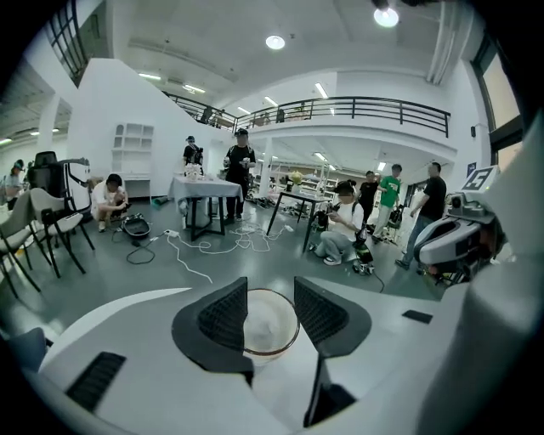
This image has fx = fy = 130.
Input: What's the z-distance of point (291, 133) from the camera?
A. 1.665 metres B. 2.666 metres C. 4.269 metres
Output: C
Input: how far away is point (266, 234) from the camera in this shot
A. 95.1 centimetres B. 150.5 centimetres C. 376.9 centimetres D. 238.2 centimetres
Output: D
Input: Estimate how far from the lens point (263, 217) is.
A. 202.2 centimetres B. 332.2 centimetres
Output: B
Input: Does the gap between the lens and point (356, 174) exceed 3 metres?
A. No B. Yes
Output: B
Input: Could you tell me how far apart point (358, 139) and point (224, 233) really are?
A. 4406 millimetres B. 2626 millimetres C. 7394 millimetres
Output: A
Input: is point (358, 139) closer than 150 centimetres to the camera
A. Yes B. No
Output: B
